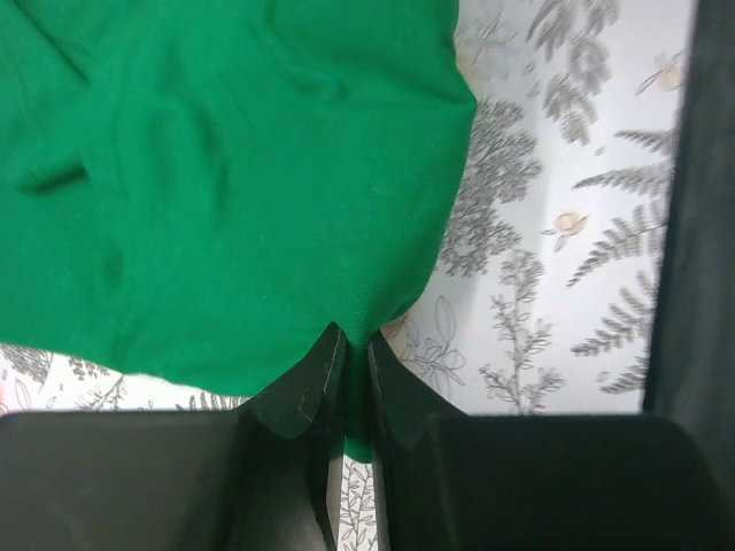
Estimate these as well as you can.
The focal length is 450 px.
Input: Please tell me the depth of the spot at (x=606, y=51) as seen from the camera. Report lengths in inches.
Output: 7.7 in
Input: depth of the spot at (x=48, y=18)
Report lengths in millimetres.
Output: 258 mm
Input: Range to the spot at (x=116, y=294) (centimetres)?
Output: 23.1 cm
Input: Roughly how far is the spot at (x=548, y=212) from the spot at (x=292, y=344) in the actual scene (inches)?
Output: 5.0 in
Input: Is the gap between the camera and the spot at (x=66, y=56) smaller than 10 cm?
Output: no
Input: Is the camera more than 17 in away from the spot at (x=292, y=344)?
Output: no
